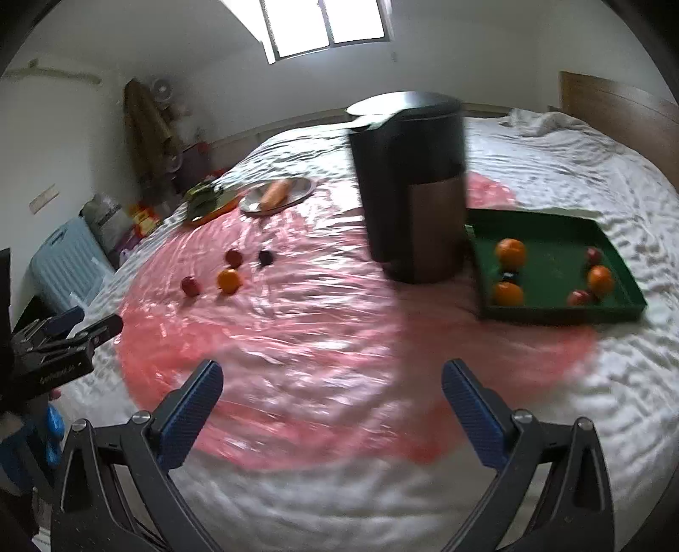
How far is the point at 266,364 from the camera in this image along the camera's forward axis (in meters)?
0.251

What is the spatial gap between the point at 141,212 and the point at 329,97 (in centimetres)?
170.6

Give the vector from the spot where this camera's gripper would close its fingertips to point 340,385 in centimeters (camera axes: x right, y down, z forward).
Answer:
(0.6, 5.3, 9.2)

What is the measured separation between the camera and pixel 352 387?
0.217 m

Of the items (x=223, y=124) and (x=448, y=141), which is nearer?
(x=448, y=141)

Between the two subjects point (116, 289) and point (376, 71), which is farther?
point (376, 71)

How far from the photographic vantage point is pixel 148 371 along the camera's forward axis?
0.267m

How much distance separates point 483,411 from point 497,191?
52.7 cm

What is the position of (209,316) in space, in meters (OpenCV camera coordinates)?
(-0.176, 0.046, 0.343)

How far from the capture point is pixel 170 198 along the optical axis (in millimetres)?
1799

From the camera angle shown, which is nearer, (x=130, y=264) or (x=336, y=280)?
(x=336, y=280)

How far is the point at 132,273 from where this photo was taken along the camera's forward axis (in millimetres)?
496

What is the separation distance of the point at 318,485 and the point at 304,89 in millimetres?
2217

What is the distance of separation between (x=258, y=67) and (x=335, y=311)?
2.207 metres

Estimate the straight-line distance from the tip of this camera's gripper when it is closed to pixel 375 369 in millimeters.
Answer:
115

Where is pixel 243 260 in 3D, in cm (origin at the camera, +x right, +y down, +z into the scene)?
(-15.5, -4.3, 43.8)

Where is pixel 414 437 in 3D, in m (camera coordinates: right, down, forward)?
(0.064, 0.119, 0.172)

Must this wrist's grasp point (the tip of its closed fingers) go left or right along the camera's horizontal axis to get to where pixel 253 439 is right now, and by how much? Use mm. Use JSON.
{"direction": "left", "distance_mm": 69}

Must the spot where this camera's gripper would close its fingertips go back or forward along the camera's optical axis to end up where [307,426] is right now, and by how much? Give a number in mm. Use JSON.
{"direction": "forward", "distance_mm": 65}

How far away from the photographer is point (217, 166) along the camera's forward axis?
213.9 centimetres

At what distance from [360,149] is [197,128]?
2444mm

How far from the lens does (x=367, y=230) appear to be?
25.0 centimetres

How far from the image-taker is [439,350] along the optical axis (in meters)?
0.234

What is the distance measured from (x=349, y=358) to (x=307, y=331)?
0.061 metres

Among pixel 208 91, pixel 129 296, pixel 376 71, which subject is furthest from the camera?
pixel 208 91

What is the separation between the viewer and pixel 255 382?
236 millimetres

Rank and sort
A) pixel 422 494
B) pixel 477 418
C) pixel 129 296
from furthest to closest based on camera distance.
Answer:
pixel 129 296 → pixel 422 494 → pixel 477 418
